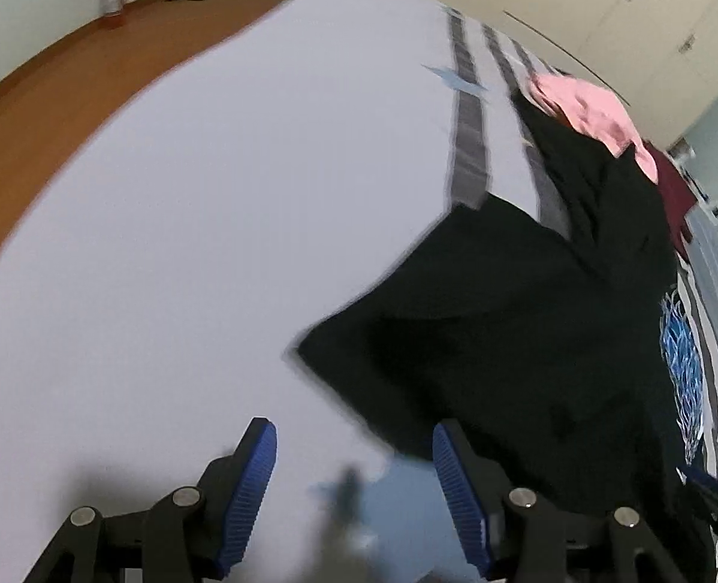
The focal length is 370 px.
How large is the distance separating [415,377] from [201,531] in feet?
0.476

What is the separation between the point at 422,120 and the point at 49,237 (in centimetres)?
34.5

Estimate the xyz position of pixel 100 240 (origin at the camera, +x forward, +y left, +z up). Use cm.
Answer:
(17.7, 15.1, 3.4)

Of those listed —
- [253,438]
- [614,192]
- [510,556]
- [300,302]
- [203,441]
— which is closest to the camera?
[510,556]

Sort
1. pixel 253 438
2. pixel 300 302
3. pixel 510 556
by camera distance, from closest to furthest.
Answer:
1. pixel 510 556
2. pixel 253 438
3. pixel 300 302

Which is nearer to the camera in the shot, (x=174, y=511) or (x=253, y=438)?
(x=174, y=511)

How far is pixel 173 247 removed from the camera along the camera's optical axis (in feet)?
0.630

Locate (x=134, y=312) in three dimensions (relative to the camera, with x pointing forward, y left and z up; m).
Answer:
(0.166, 0.116, -0.008)

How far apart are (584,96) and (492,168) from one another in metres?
0.482

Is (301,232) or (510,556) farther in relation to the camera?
(301,232)

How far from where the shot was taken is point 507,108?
1.549 ft

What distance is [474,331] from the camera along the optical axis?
0.711 ft

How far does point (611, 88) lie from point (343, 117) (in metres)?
1.825

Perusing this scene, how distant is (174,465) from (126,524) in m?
0.087

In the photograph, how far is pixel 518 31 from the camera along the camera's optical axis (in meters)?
1.240

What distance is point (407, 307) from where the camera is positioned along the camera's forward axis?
0.689 ft

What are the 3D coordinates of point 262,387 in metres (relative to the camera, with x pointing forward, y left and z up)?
(0.170, 0.047, -0.046)

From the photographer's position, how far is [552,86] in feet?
1.923

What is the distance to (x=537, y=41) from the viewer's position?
4.092 ft

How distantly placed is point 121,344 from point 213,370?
2.00 inches

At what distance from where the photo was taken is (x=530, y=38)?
4.106 feet

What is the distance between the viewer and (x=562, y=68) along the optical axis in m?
1.320
